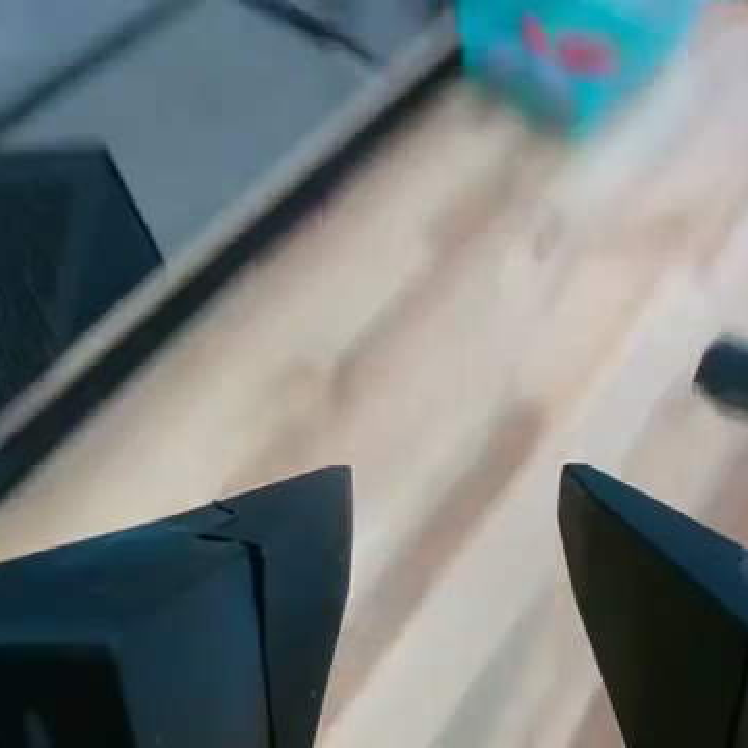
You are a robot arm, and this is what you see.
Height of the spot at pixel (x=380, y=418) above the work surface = 0.0 cm
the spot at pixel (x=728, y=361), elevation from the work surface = 15.6 cm
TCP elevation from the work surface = 27.0 cm
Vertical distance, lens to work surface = 37.6 cm
